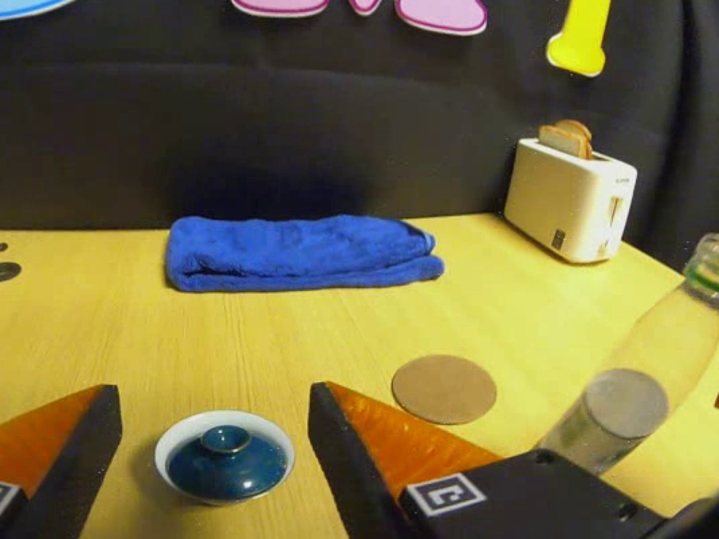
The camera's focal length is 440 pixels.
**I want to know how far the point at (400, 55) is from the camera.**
Around 51.9 centimetres.

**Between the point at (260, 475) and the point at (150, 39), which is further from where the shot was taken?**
The point at (150, 39).

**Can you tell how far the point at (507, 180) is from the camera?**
Around 76.5 centimetres.

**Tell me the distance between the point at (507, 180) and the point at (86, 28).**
Around 72.5 centimetres.

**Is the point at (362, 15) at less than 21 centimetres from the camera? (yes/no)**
No.

